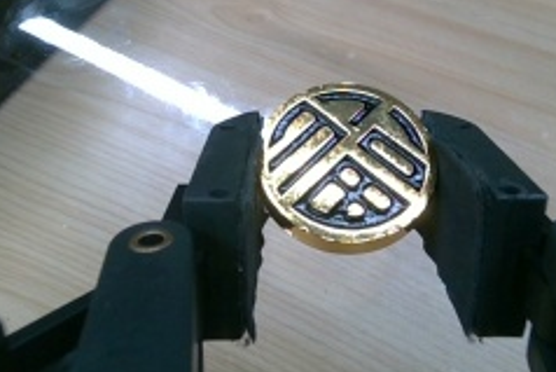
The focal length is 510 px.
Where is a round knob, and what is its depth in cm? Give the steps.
Location: (346, 164)
Opposite edges: (265, 164), (433, 164)
Size in the image = 433 - 265 = 168 px
Actual size ~ 2.9 cm
Distance from the camera = focal length * actual size / size in the image = 510 * 2.9 / 168 = 8.8 cm
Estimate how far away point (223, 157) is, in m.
0.082
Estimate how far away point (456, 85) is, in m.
0.233
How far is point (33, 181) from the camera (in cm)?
20.4
